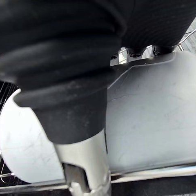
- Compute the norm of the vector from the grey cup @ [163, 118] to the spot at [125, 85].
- 33 millimetres
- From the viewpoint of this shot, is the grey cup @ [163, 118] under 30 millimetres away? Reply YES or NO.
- NO
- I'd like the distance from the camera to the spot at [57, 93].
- 49 millimetres
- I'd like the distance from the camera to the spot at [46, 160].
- 84 millimetres
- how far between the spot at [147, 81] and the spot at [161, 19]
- 34 millimetres
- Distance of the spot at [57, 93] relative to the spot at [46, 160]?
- 59 millimetres
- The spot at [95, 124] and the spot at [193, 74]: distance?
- 71 millimetres
